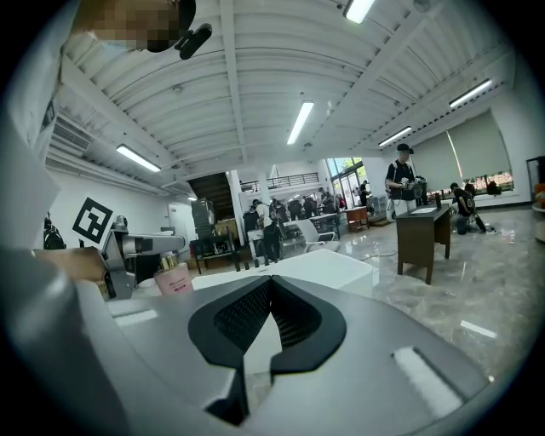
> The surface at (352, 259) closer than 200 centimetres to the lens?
yes
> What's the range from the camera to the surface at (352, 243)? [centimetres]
274.6 centimetres
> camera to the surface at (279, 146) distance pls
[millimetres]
3146 millimetres
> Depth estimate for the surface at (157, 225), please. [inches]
134.5 inches
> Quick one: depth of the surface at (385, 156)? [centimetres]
371.4 centimetres
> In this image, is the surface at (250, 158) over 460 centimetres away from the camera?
no
